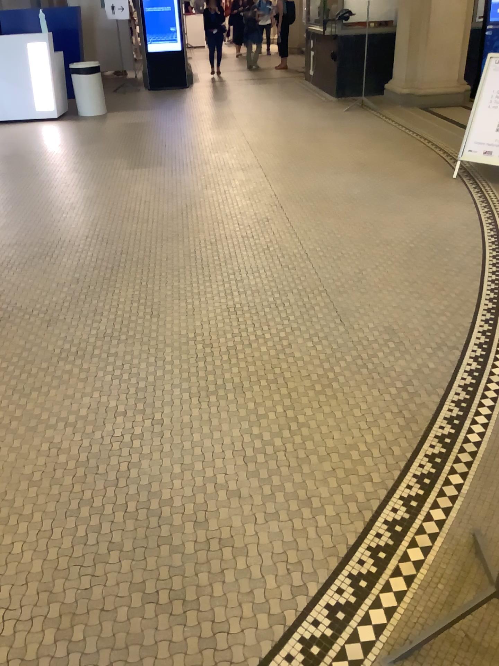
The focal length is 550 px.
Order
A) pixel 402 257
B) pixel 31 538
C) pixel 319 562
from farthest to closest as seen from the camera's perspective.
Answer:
1. pixel 402 257
2. pixel 31 538
3. pixel 319 562

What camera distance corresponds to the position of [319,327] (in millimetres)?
2896

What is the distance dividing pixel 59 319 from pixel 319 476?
1.78 m

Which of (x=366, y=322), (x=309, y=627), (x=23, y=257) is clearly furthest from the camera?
(x=23, y=257)

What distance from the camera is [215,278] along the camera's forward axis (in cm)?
345

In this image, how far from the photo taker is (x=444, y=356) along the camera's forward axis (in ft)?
8.63

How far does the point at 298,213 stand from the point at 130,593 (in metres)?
3.33

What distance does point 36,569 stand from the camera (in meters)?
1.71

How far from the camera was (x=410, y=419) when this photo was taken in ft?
7.38

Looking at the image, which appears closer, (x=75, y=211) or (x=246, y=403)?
(x=246, y=403)

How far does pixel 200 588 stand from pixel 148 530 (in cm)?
28

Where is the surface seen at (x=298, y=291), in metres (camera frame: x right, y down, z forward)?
(0.30, -0.20, 3.26)

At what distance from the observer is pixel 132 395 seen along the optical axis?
244cm

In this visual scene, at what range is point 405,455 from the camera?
2.07m

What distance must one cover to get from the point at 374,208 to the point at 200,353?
2.40 metres

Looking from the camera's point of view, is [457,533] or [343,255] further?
[343,255]

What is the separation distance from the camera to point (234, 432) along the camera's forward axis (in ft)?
7.29

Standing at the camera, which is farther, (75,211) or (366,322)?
(75,211)

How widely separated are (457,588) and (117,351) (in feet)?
6.03

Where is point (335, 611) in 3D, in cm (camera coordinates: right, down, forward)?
(24, 80, 155)

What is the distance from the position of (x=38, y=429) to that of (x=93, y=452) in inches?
11.9

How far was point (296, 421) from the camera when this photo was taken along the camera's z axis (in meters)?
2.26

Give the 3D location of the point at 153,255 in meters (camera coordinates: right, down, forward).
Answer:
(-0.65, -0.49, 3.80)
